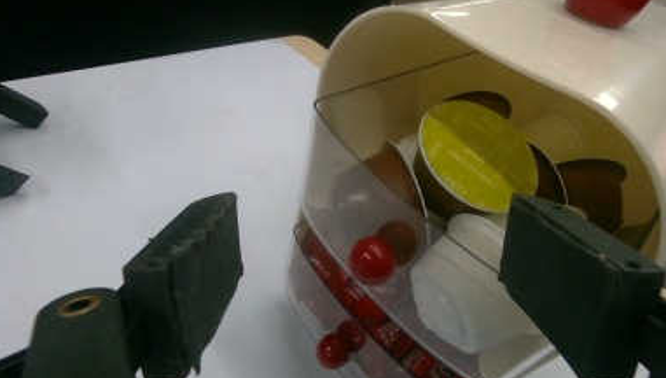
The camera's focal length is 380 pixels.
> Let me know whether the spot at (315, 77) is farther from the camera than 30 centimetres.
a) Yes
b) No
a
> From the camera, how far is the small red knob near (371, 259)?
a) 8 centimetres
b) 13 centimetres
b
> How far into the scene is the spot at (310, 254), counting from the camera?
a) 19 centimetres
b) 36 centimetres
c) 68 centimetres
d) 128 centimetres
a
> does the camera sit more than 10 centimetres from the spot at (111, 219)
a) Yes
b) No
a
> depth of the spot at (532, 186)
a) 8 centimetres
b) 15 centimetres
b
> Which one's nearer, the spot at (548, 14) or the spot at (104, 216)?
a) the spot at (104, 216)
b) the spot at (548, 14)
b
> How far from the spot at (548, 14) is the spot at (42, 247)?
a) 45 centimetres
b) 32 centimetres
b
